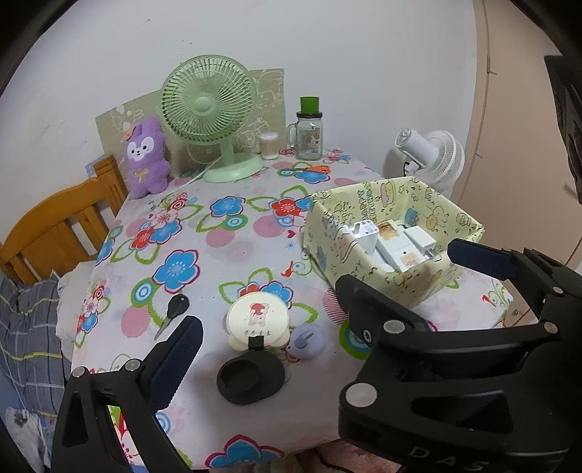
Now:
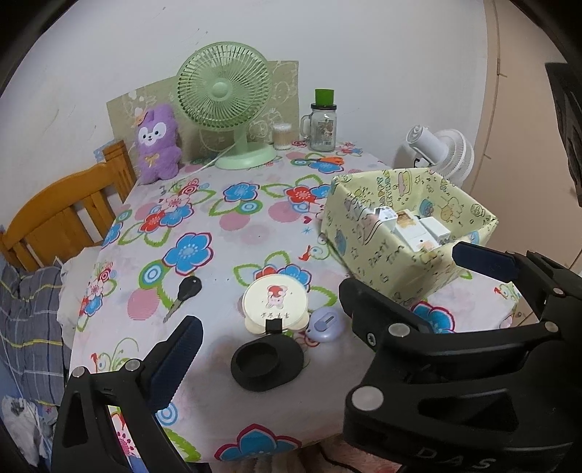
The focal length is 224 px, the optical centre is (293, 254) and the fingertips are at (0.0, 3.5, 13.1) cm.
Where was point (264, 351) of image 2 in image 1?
[247, 367]
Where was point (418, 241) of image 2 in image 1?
[401, 253]
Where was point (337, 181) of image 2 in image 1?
[315, 199]
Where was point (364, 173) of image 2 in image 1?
[345, 187]
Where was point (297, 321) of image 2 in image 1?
[278, 338]
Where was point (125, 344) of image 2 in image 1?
[120, 359]
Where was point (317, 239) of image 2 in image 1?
[300, 254]
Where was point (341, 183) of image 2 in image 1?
[319, 200]
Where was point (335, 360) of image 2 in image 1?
[315, 375]
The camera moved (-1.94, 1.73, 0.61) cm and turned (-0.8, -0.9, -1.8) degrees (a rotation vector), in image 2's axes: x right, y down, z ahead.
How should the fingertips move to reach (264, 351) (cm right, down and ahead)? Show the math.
Match in image 1: (247, 367)
Lens distortion: too large to triangulate
Depth by eye: about 19.7 cm
Right of the camera: about -2.7 cm
Down from the camera: about 9.2 cm
From the fingertips = (right, down, depth) - fingertips = (-2.7, 9.2, 19.7) - (0.0, 3.5, 13.1) = (-2.7, 5.7, 6.6) cm
Between the fingers? no
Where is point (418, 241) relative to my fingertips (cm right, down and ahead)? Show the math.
Match in image 1: (401, 253)
Lens distortion: too large to triangulate
Depth by eye: about 27.6 cm
Right of the camera: about 17.3 cm
Down from the camera: about -1.9 cm
From the fingertips = (right, down, depth) - fingertips = (17.3, -1.9, 27.6) - (0.0, 3.5, 13.1) = (17.3, -5.4, 14.5) cm
Between the fingers? no
